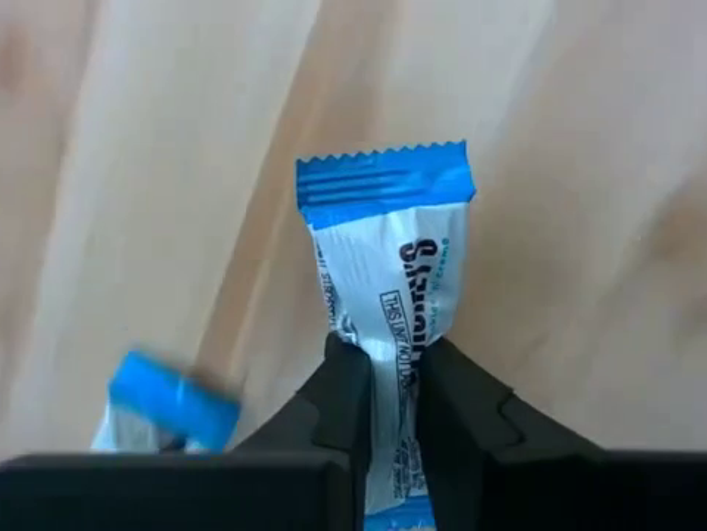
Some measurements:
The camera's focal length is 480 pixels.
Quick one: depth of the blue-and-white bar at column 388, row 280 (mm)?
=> 85 mm
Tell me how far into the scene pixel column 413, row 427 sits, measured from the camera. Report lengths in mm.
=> 91 mm
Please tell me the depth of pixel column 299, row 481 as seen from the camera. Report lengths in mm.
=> 35 mm
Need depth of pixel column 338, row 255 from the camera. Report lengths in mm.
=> 86 mm
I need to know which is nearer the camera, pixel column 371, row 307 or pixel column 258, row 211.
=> Pixel column 371, row 307
